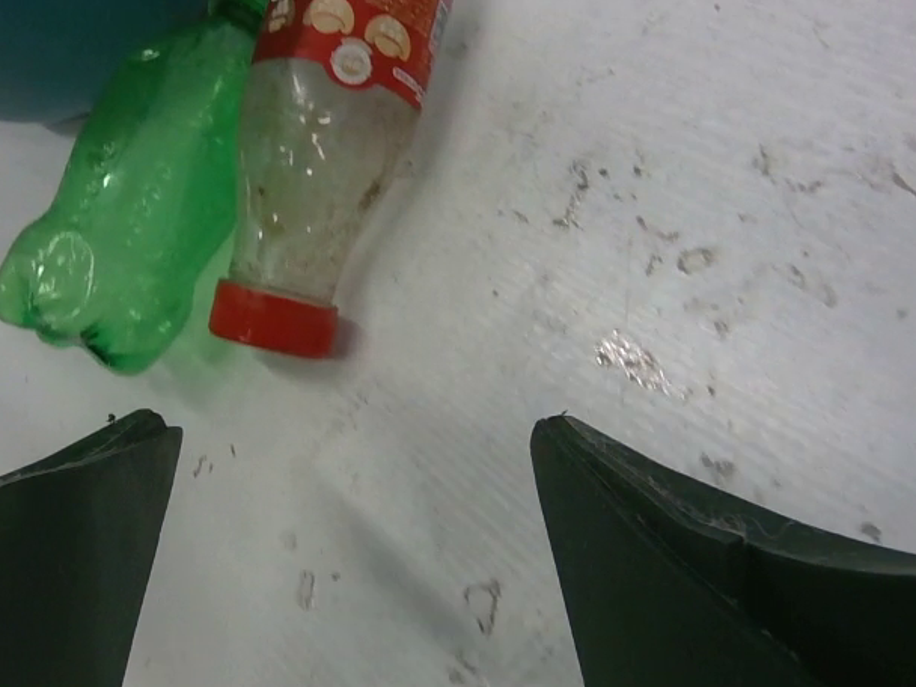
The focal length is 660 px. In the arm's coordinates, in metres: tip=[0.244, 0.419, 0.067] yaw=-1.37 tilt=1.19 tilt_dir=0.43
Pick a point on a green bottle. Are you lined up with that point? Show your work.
Green bottle: pixel (106, 262)
Spot straight below the gripper: (447, 448)
Offset right in the picture ≈ -0.090 m
Offset up in the picture ≈ 0.056 m
Picture right, in the arm's axes = (cos(yaw), sin(yaw)) = (cos(-1.37), sin(-1.37)) = (0.199, -0.980)
Picture up, in the arm's axes = (-sin(yaw), cos(yaw)) = (0.980, 0.199)
Move = offset right * picture right + offset up * picture up = -0.090 * (0.199, -0.980) + 0.056 * (0.980, 0.199) = (0.037, 0.099) m
Goal = tip + move = (0.244, 0.419) + (0.037, 0.099) = (0.281, 0.518) m
Length of the move = sqrt(0.037^2 + 0.099^2) = 0.106 m
Lined up (within 0.02 m)? 0.106 >= 0.02, so no
